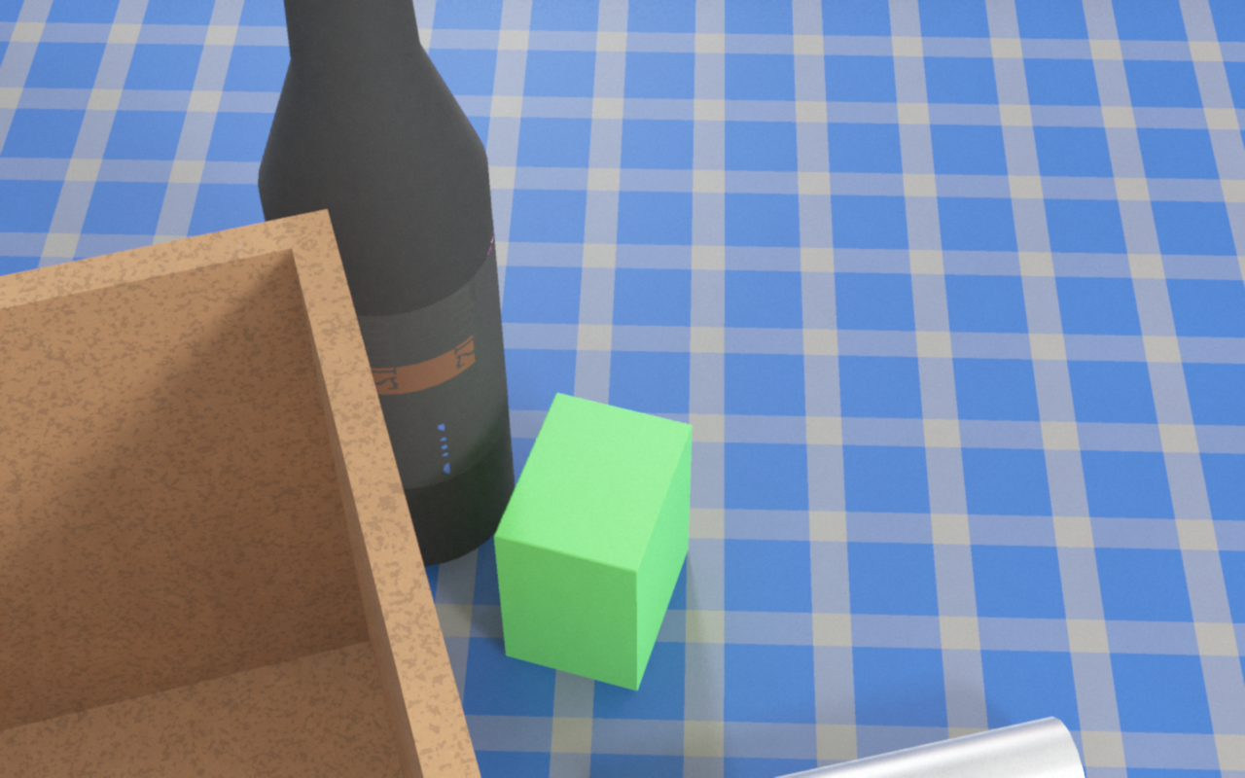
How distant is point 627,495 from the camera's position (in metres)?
0.537

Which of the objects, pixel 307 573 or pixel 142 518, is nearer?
pixel 142 518

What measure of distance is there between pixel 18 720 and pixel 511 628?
0.467 ft

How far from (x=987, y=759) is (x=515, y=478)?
17.7 centimetres

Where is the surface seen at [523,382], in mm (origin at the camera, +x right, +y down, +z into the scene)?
(-32, -2, 643)

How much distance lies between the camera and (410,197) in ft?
1.593

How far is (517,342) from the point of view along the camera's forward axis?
654 millimetres

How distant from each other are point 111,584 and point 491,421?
0.382 ft

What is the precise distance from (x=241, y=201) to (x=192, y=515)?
214mm

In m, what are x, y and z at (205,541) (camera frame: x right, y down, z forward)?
(-0.111, 0.040, 0.519)

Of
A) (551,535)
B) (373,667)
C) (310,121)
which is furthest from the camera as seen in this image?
(373,667)

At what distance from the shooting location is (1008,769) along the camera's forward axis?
0.522m

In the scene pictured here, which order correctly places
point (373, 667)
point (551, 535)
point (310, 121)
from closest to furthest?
1. point (310, 121)
2. point (551, 535)
3. point (373, 667)

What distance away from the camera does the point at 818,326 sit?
25.90 inches

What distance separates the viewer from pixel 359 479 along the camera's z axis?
0.405 meters

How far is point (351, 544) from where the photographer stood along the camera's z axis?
0.528 m

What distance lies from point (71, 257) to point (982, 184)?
0.323 meters

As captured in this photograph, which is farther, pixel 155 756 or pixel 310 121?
pixel 155 756

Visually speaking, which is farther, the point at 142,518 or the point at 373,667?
the point at 373,667

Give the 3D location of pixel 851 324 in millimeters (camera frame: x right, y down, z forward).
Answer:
(77, -22, 658)

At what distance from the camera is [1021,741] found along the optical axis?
20.75 inches

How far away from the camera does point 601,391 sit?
0.640 meters

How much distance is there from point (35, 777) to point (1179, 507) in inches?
13.82
